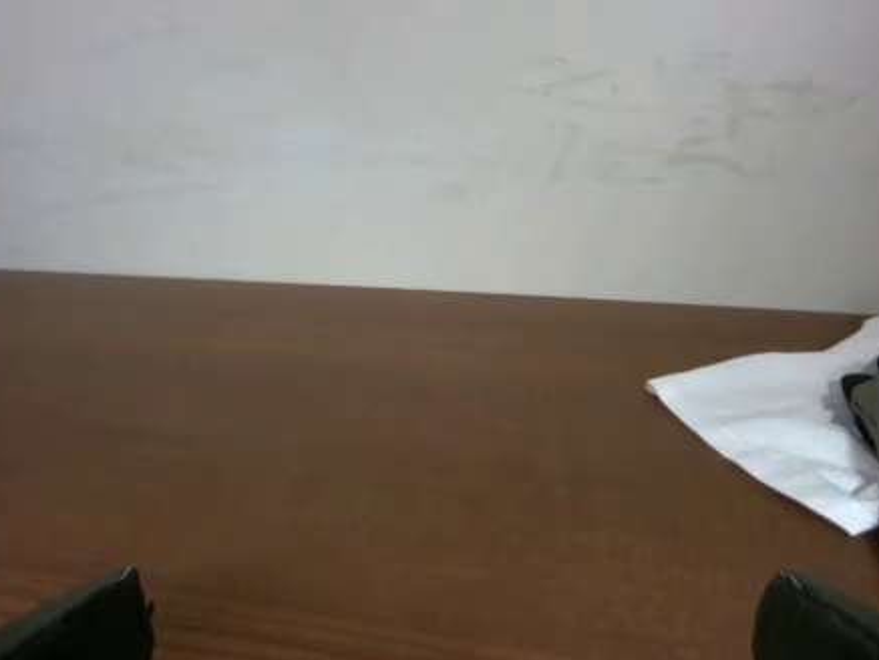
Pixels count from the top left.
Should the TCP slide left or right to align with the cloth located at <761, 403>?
right
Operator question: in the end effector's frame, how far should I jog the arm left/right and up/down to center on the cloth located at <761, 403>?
right 8.4 inches / down 5.8 inches
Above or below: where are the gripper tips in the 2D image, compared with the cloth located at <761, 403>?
below
